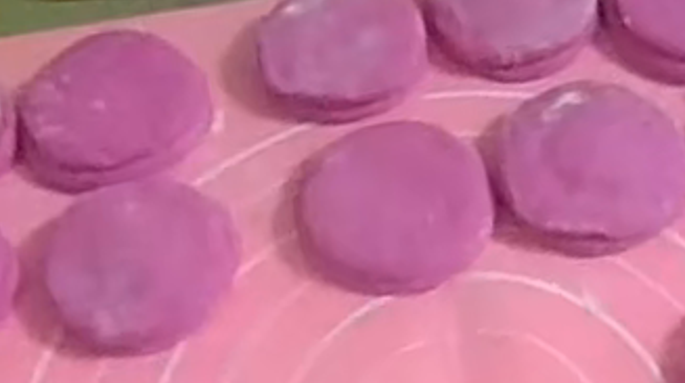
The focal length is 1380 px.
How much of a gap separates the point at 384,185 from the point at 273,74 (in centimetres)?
8.2

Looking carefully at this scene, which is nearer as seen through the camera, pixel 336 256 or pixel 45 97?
pixel 336 256

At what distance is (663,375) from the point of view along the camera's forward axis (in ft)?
1.72

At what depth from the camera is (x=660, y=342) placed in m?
0.53

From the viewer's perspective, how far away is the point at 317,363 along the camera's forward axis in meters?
0.54

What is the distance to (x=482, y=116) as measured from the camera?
1.974 feet

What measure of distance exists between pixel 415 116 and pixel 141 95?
0.12m

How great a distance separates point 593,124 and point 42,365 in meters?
0.24

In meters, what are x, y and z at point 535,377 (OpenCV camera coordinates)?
(0.074, 0.072, 0.534)

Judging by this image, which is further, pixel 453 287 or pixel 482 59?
pixel 482 59

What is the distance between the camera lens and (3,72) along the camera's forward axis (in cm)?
63.2

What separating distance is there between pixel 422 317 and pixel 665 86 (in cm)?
16.2

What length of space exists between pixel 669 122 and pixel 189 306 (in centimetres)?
21.3

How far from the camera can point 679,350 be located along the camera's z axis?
1.735 feet

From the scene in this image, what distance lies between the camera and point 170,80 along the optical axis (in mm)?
625

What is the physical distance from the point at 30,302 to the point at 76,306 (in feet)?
0.08

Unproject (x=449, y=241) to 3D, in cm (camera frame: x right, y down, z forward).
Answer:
(4.4, 2.1, 56.5)

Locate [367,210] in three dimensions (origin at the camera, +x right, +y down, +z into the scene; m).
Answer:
(0.010, 0.008, 0.567)

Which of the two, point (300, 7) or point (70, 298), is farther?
point (300, 7)

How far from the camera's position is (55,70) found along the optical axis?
2.062 ft

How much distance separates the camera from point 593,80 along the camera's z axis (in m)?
0.62
